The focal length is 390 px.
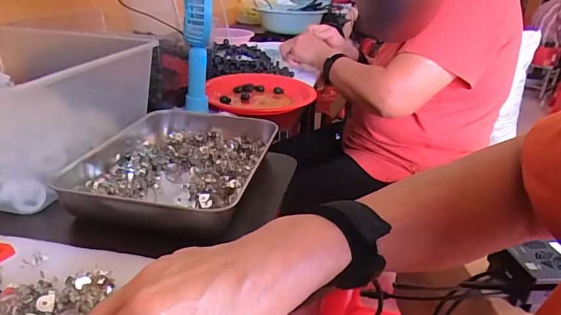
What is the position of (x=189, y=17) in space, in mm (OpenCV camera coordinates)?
(-140, -215, 603)

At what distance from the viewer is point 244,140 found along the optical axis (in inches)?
22.56

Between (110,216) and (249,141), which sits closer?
(110,216)

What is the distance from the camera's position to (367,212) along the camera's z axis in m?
0.252

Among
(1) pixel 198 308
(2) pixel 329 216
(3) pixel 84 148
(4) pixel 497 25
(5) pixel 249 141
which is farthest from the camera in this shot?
(4) pixel 497 25

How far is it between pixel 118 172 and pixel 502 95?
809 millimetres

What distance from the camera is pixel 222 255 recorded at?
227 millimetres

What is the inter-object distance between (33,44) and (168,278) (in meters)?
0.569

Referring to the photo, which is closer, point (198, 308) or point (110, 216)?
point (198, 308)

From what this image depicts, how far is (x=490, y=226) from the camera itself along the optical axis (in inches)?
11.38

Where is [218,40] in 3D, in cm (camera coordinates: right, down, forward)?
(-18.9, -35.4, 118.9)

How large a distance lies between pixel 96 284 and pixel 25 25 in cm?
48.5

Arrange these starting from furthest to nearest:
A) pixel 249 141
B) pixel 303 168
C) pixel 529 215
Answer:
1. pixel 303 168
2. pixel 249 141
3. pixel 529 215

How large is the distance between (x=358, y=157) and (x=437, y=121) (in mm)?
202

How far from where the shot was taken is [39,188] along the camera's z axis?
43.1cm

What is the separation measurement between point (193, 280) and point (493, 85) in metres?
0.829

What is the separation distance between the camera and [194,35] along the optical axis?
63.5cm

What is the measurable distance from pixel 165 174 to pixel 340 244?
13.01 inches

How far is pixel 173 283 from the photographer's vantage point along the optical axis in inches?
8.17

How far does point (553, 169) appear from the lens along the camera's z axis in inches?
10.23

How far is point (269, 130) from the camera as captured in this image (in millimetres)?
568

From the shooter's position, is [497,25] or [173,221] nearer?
[173,221]

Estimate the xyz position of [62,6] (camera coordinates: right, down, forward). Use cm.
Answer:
(-48.2, -33.5, 87.1)
